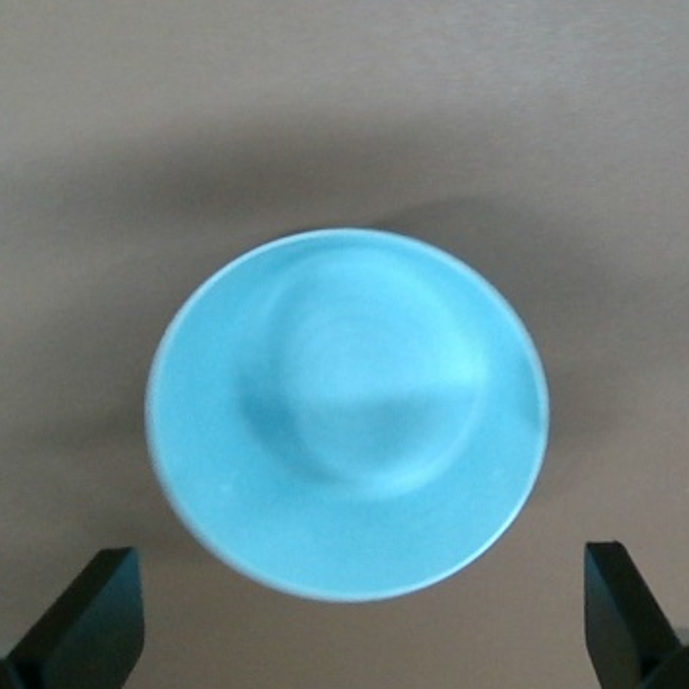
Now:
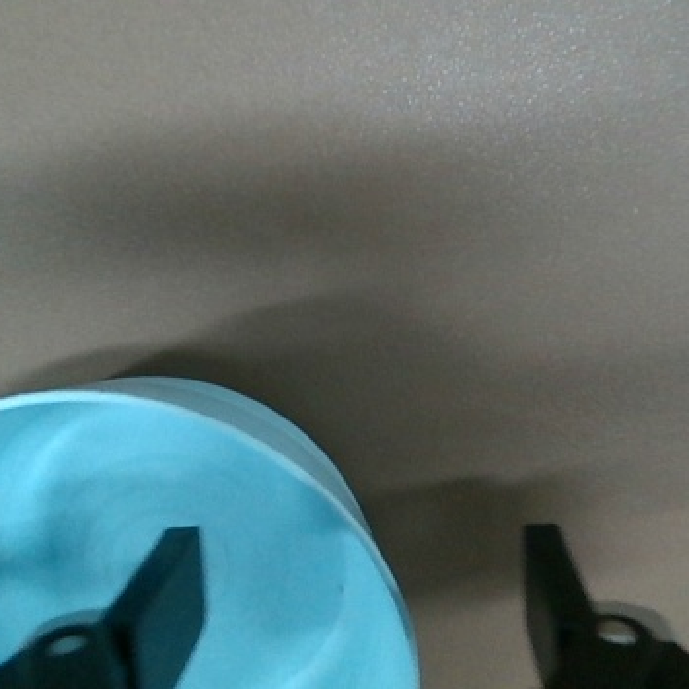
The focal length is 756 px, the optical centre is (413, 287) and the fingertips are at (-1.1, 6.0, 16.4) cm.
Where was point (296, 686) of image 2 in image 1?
[436, 465]
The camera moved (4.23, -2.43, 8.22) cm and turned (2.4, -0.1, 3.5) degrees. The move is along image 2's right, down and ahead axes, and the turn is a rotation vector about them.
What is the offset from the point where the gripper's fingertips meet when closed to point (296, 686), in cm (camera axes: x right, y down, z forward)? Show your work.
Same point in image 1: (436, 465)
Lens distortion: small
With the camera's turn undone = (436, 465) rotated by (-2.4, 0.1, -3.5) degrees = (449, 497)
Parallax in y = 497 - 686 = -189 px
Pixels from centre = 497 - 287 = 210 px
Depth = (focal length * move down - pixels from centre * move ahead) / parallax = (756 * (-2.43) - 210 * 8.22) / (-189) = (-1837.08 - 1726.2) / (-189) = -3563.28 / (-189) = 18.9 cm
Right of the camera = (x - centre x) * depth / focal length = (296 - 413) * 18.9 / 756 = -2.9 cm
Down from the camera = (y - centre y) * depth / focal length = (686 - 287) * 18.9 / 756 = 10.0 cm
From the fingertips = (right, down, depth) - fingertips = (-2.9, 10.0, 18.9) - (-1.1, 6.0, 16.4) = (-1.8, 4.0, 2.5) cm
Would closing now pinch that exact spot? no
